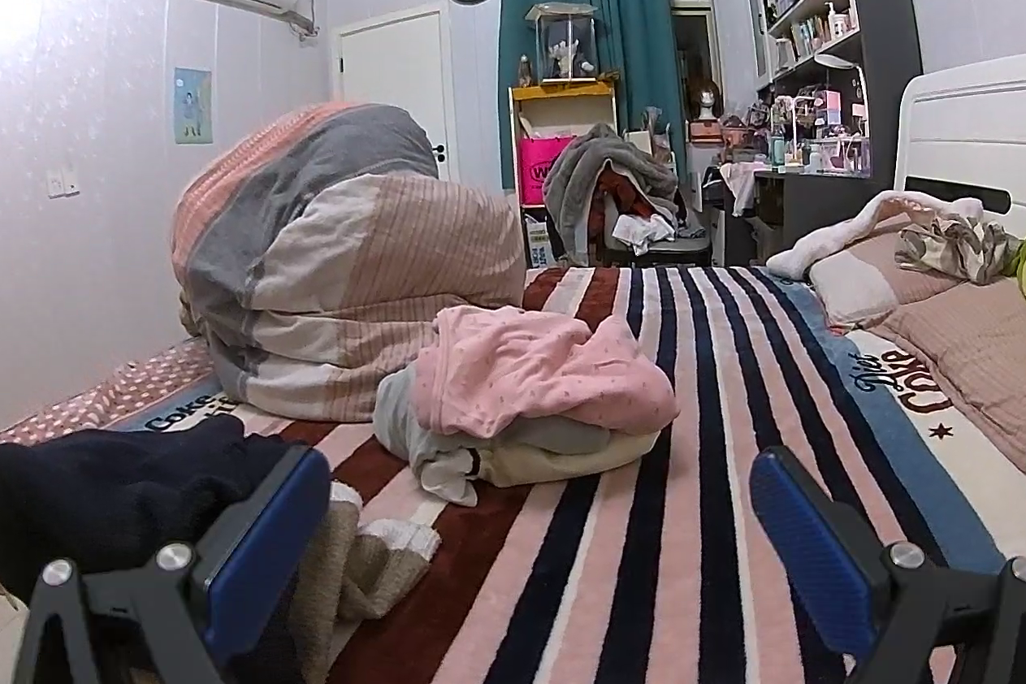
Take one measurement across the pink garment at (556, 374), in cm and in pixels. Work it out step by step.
True span ≈ 25.8 cm
Edges: (415, 369), (667, 379)
Apparent span = √((667 − 415)² + (379 − 369)²) = 252 px
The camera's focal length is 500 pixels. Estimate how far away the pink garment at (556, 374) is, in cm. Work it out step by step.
Depth = focal length × true span / apparent span = 500 × 25.8 / 252 = 51.2 cm
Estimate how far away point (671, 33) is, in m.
2.643
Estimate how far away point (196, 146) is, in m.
2.061
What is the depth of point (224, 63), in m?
2.173
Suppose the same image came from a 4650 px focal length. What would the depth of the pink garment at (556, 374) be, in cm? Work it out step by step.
Depth = focal length × true span / apparent span = 4650 × 25.8 / 252 = 476.1 cm
